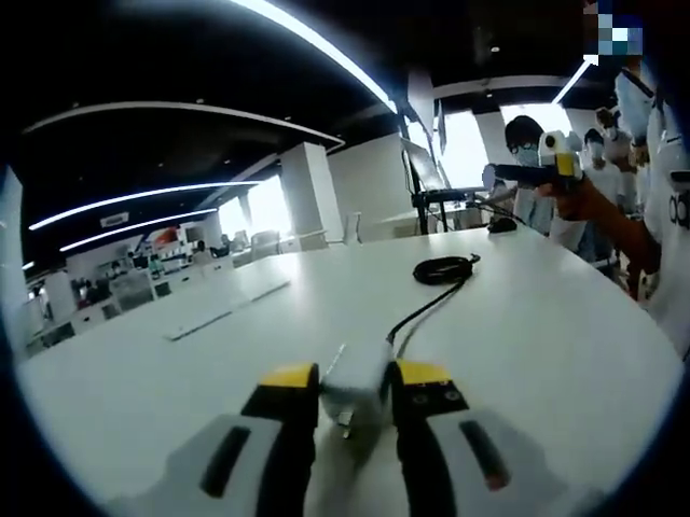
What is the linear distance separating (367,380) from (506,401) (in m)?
0.086

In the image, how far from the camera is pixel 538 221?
688 mm

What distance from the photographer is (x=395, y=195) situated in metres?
4.930

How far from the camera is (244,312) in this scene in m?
0.356

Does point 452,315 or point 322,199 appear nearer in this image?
point 452,315

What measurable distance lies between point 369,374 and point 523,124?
1058 millimetres

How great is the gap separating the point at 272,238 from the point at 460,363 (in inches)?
112.24

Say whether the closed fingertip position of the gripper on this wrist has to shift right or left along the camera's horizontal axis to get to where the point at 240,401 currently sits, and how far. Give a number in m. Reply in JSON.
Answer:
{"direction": "left", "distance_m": 0.083}

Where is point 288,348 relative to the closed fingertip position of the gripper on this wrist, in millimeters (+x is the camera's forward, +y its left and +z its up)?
(92, 61, -44)

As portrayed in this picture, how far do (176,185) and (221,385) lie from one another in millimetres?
5806

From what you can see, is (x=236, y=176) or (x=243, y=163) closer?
(x=243, y=163)

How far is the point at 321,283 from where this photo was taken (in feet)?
1.448

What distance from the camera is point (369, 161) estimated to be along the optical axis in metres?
5.028

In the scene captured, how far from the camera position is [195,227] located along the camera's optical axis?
4373 millimetres

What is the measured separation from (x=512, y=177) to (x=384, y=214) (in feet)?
16.300

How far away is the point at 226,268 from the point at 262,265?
170.4 cm

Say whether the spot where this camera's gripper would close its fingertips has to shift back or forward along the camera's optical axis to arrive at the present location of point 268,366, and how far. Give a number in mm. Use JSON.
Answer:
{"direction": "forward", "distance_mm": 62}

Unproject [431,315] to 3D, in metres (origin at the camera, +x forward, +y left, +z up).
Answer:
(0.222, -0.086, -0.060)

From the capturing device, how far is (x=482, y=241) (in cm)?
47.5

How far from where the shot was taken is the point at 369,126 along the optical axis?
4341 millimetres

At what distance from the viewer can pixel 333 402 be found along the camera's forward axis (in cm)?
9.4

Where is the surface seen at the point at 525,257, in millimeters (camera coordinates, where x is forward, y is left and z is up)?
(295, -292, -1)

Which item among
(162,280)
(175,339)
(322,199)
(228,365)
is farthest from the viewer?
(322,199)

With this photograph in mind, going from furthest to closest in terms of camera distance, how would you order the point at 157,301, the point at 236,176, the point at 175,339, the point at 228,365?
the point at 236,176, the point at 157,301, the point at 175,339, the point at 228,365

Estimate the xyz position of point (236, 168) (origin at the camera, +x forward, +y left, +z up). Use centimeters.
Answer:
(460.9, 266.4, 209.8)

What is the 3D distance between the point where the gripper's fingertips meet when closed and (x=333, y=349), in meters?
0.086
